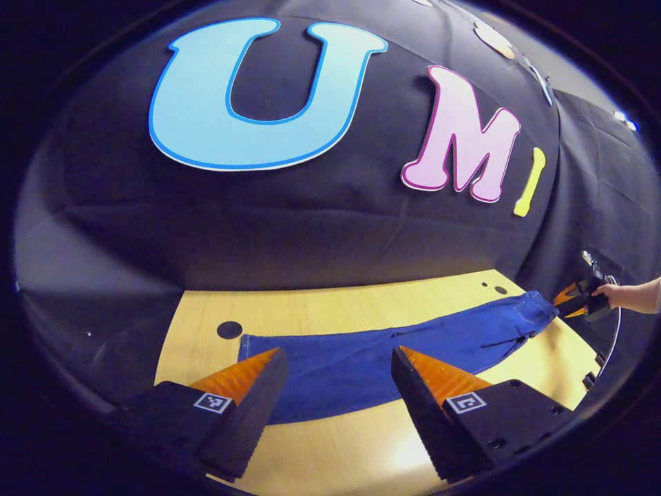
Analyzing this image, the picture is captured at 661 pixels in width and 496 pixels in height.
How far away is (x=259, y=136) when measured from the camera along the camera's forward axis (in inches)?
9.20

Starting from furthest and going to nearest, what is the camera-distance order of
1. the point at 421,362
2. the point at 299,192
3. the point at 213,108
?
the point at 299,192 > the point at 213,108 > the point at 421,362

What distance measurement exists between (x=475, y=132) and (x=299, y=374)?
0.54m

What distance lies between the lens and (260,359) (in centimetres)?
12.2

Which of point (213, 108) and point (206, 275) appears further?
point (206, 275)

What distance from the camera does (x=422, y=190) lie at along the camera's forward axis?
0.36 metres

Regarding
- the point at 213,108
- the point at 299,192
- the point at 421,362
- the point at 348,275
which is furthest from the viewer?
the point at 348,275

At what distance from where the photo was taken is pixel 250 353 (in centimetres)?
32.5

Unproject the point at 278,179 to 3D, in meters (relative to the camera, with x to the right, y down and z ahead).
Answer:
(-0.074, -0.110, 0.293)

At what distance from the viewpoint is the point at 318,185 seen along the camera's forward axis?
32.0 cm

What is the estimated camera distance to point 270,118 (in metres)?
0.23

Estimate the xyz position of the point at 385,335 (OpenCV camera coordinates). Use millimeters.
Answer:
(109, 198, 398)

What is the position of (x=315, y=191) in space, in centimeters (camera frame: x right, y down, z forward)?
(-2.3, -9.8, 32.4)

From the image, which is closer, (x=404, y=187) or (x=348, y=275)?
(x=404, y=187)

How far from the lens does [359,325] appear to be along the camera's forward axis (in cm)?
42.6

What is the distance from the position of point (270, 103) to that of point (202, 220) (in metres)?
0.22

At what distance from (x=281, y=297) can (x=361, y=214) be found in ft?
0.90

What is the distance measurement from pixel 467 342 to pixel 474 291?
248 millimetres

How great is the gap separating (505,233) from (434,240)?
0.910 ft

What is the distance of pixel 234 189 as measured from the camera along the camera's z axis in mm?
285

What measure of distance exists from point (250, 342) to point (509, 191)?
686 mm

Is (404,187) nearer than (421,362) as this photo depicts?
No

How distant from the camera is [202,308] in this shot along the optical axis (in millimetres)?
404
